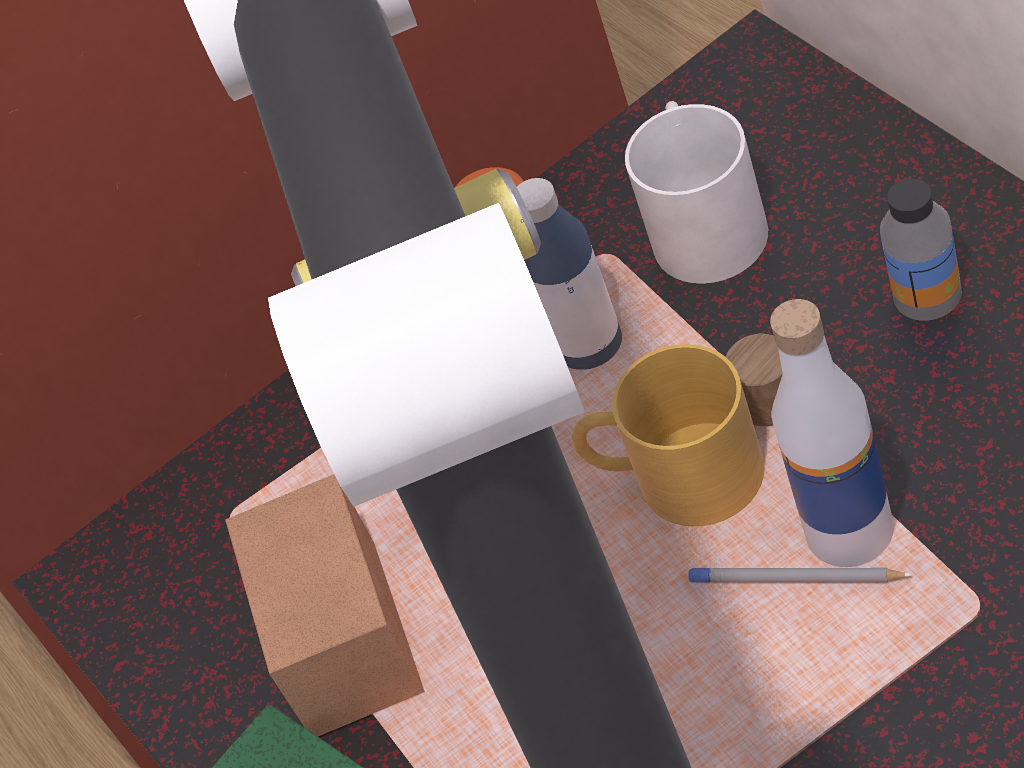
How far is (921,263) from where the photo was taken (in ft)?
5.28

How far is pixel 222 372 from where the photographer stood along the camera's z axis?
2164mm

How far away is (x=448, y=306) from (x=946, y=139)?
98.5 centimetres

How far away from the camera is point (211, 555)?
1.70 m

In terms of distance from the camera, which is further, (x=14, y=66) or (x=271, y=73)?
(x=14, y=66)

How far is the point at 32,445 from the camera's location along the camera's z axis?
206.6 cm

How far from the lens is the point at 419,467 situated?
876 mm

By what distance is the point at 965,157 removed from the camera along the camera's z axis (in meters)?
1.74

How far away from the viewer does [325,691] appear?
153.7cm

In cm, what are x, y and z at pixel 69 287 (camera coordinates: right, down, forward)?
(-38.3, -8.3, 199.3)

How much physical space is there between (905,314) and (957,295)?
0.04 metres

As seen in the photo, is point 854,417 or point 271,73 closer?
point 271,73

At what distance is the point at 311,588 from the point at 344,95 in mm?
626

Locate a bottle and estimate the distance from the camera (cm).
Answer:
[920,252], 160.1 cm

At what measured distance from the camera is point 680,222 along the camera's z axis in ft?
5.52

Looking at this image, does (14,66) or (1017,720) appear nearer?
(1017,720)

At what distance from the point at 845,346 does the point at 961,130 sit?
0.752 feet

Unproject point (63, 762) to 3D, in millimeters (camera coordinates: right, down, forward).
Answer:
(-508, 429, 2613)
